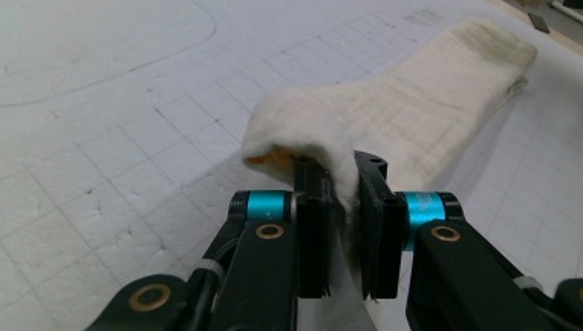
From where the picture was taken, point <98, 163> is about 0.147 metres away.
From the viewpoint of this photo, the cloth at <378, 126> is 0.189 metres away.
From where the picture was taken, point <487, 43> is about 0.263 metres away.
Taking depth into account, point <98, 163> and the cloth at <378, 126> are 0.142 metres apart.
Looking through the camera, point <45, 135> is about 0.149 metres away.
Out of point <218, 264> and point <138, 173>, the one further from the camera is point <138, 173>.
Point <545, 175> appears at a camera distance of 0.214 metres.
